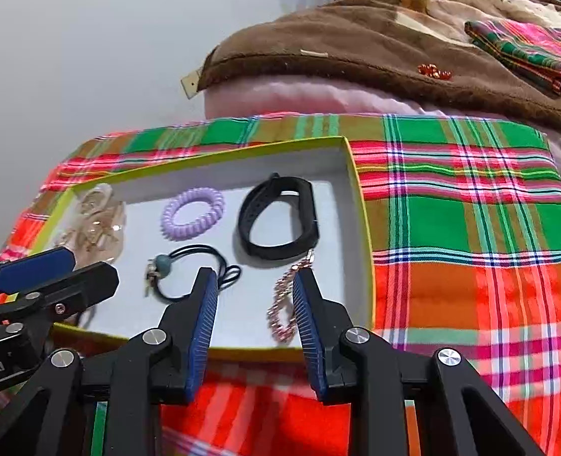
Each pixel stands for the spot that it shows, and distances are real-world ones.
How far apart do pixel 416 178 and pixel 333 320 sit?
0.530ft

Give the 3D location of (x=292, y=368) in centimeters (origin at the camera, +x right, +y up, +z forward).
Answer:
(0.7, -7.5, 15.3)

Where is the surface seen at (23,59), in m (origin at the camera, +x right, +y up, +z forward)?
(-0.706, 0.456, 0.535)

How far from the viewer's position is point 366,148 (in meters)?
0.247

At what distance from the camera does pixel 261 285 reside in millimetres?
188

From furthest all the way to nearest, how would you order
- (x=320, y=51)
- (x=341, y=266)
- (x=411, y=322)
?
(x=320, y=51), (x=341, y=266), (x=411, y=322)

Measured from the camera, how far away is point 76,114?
0.749m

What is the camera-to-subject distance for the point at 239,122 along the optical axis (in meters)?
0.313

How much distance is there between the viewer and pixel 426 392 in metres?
0.070

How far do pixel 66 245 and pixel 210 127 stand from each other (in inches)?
7.60

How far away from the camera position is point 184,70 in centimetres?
103.7

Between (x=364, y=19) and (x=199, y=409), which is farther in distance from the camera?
(x=364, y=19)

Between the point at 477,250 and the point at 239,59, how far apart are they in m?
0.412

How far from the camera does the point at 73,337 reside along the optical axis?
183 millimetres

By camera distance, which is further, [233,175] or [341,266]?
[233,175]

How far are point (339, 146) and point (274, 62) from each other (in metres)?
0.246

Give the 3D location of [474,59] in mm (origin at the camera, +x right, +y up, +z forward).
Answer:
(329, 263, 379)

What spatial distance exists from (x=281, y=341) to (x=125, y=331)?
0.107 metres

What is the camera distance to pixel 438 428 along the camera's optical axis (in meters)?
0.056

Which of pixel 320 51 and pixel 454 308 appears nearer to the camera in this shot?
pixel 454 308

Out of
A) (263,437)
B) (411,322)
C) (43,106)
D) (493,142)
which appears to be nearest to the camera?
(263,437)

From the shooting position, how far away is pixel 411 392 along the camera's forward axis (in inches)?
2.81

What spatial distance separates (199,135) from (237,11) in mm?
1195
